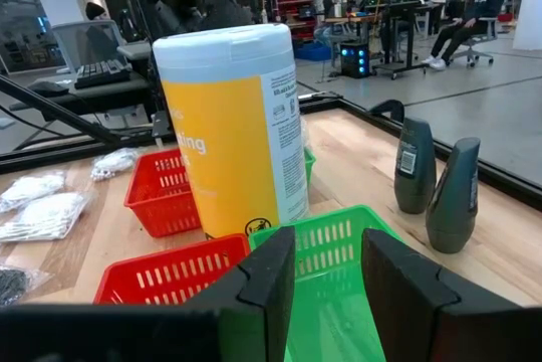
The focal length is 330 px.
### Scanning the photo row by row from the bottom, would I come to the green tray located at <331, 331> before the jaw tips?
Yes.

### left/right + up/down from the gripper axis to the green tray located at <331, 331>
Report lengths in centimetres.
Move the gripper 1.5 centimetres to the right and 14.0 centimetres down.

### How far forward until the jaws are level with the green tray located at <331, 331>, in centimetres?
I'd say 9.8 centimetres.

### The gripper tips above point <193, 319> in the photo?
Yes.

